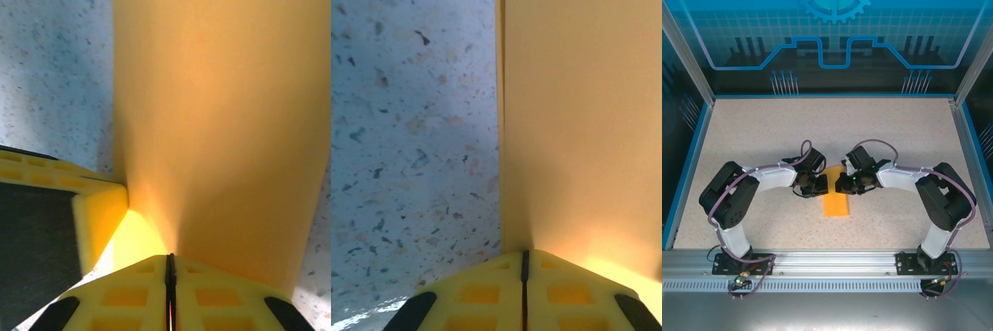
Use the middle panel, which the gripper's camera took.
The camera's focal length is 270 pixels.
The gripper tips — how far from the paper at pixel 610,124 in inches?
approximately 2.1 inches
